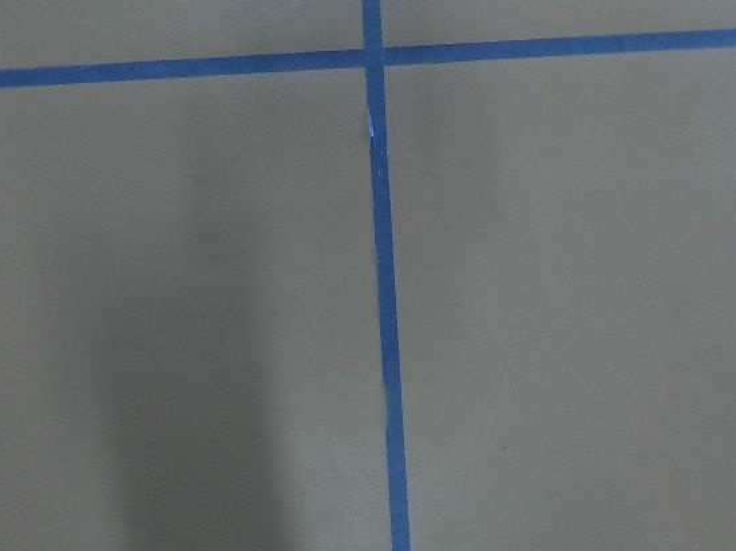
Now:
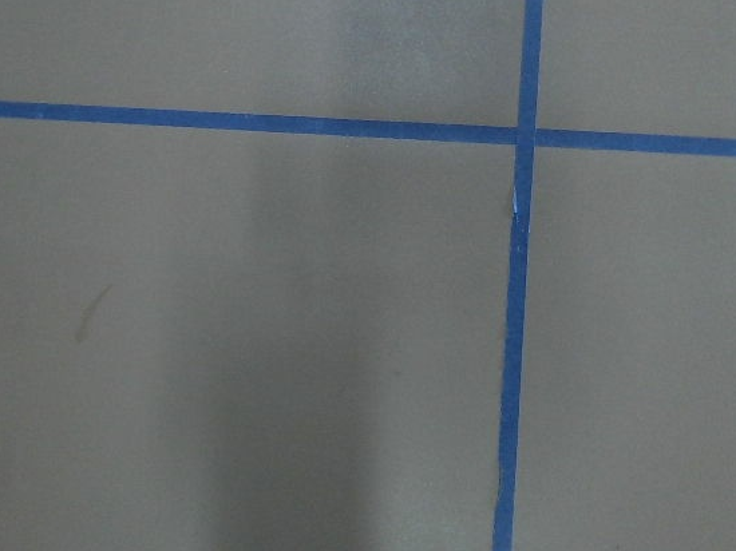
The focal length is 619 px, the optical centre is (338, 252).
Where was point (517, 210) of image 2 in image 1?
[373, 134]
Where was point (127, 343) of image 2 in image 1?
out of view
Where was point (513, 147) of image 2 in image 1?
[362, 70]
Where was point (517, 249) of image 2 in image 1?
[378, 173]
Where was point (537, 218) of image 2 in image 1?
[394, 139]
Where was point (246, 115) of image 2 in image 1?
[81, 66]
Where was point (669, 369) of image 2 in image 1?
[536, 272]
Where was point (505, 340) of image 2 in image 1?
[376, 265]
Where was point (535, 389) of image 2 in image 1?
[411, 309]
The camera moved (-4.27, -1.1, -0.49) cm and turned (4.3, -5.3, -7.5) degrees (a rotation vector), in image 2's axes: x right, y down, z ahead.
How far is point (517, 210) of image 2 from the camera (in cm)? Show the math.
Match in image 1: (373, 134)
Lens distortion: small
With the camera's turn undone = (373, 134) rotated by (-4.3, 5.3, 7.5) degrees = (442, 190)
Disparity in x = 442 - 517 = -75 px
Pixels from centre = 442 - 338 = 104 px
Depth = (focal length * move right - pixels from centre * move ahead) / disparity = (619 * (-4.27) - 104 * (-0.49)) / (-75) = (-2643.13 - (-50.96)) / (-75) = -2592.17 / (-75) = 34.6 cm
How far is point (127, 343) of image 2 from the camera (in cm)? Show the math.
Match in image 1: out of view, so can't triangulate
Depth: about 36.1 cm
